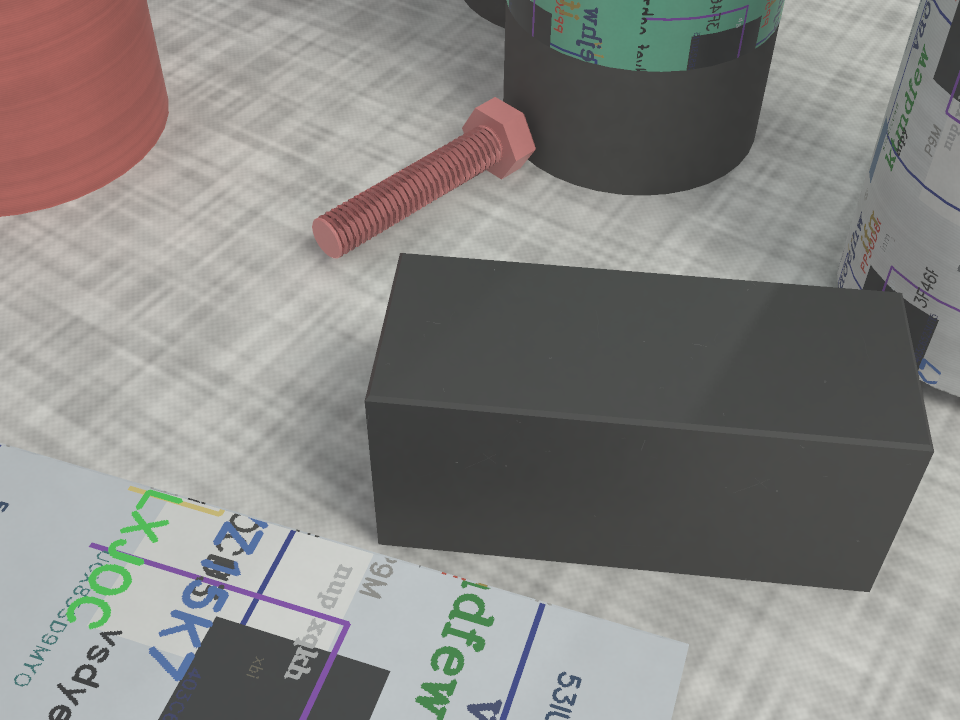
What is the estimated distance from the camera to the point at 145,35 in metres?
0.33

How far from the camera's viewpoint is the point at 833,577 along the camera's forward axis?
9.25 inches

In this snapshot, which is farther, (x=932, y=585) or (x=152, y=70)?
(x=152, y=70)

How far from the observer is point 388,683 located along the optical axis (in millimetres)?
186

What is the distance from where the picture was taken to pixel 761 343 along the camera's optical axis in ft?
0.73

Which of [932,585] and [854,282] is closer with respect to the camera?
[932,585]

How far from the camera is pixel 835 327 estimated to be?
22.4 centimetres

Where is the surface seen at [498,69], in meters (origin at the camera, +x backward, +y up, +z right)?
(-0.370, 0.092, 0.006)

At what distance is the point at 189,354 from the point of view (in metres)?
0.28

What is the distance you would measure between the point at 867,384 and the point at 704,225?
11.2cm

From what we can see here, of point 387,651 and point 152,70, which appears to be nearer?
point 387,651

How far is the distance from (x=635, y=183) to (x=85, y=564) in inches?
7.31

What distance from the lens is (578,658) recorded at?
0.19 metres

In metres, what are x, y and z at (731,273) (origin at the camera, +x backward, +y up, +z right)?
(-0.305, 0.023, 0.066)

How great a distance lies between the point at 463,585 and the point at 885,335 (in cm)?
9.4

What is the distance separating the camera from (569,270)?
0.771 feet

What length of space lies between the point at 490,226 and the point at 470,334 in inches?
3.92
